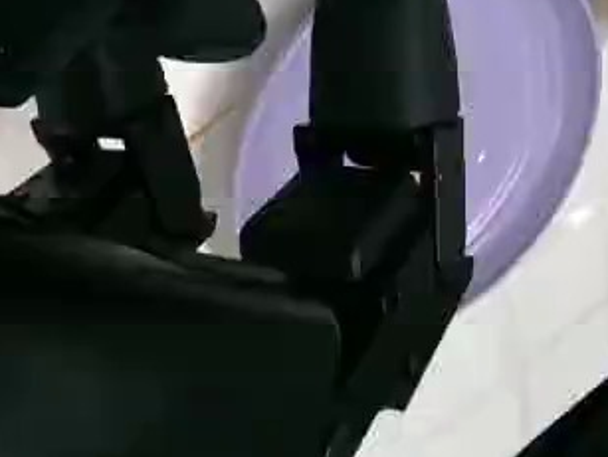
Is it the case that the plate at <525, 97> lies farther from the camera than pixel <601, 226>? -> No
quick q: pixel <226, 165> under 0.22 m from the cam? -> No
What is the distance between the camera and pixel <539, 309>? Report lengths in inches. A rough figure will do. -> ~18 in
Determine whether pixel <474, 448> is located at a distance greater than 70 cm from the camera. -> No
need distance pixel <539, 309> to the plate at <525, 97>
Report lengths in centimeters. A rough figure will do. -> ~15 cm
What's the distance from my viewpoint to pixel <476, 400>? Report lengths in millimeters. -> ~470 mm
